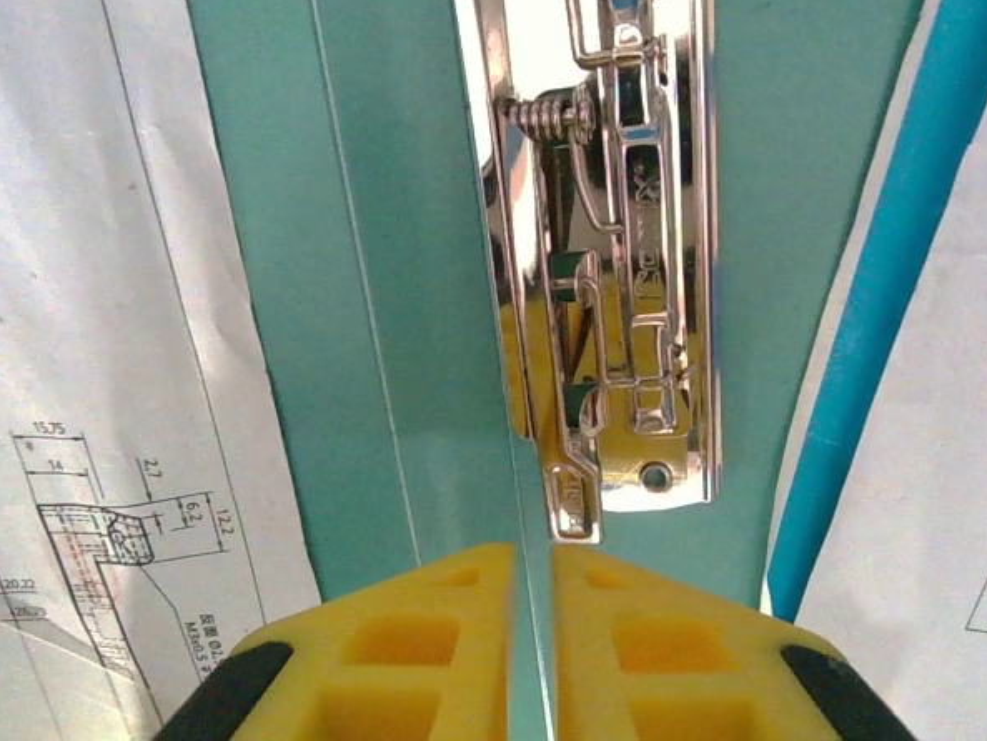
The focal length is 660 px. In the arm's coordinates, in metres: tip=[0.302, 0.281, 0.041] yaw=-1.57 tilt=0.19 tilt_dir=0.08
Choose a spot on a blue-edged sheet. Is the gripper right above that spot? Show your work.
Blue-edged sheet: pixel (976, 442)
Going straight down, the gripper lands at: (534, 517)
Offset right in the image ≈ 0.074 m
Offset up in the image ≈ 0.012 m
Image right, in the arm's axes = (cos(yaw), sin(yaw)) = (cos(-1.57), sin(-1.57)) = (0.001, -1.000)
Image up, in the arm's axes = (-sin(yaw), cos(yaw)) = (1.000, 0.001)
Move = offset right · image right + offset up · image up = 0.074 · (0.001, -1.000) + 0.012 · (1.000, 0.001) = (0.012, -0.074) m
Target = tip + move = (0.302, 0.281) + (0.012, -0.074) = (0.314, 0.207) m
Distance to move = √(0.012² + (-0.074)²) = 0.075 m
Lined up (within 0.02 m)? 0.075 ≥ 0.02, so no
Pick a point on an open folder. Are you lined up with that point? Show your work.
Open folder: pixel (363, 243)
Going straight down, the gripper lands at: (534, 517)
Offset right in the image ≈ -0.028 m
Offset up in the image ≈ 0.044 m
Image right, in the arm's axes = (cos(yaw), sin(yaw)) = (cos(-1.57), sin(-1.57)) = (0.001, -1.000)
Image up, in the arm's axes = (-sin(yaw), cos(yaw)) = (1.000, 0.001)
Move = offset right · image right + offset up · image up = -0.028 · (0.001, -1.000) + 0.044 · (1.000, 0.001) = (0.044, 0.028) m
Target = tip + move = (0.302, 0.281) + (0.044, 0.028) = (0.346, 0.309) m
Distance to move = √(0.044² + 0.028²) = 0.052 m
Lined up (within 0.02 m)? 0.052 ≥ 0.02, so no
